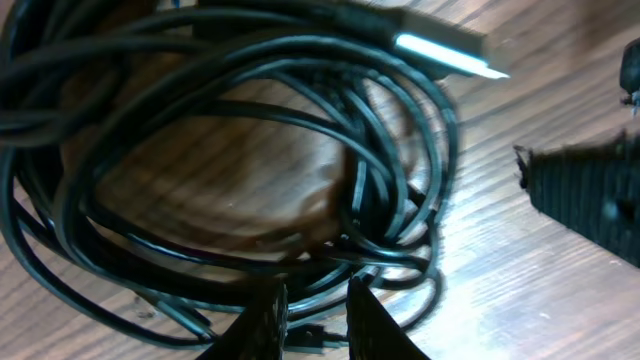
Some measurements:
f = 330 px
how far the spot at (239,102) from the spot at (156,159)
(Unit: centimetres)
3.6 cm

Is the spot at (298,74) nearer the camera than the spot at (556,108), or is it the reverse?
the spot at (298,74)

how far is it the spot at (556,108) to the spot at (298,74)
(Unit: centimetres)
9.6 cm

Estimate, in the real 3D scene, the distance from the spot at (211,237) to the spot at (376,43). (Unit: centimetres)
9.0 cm

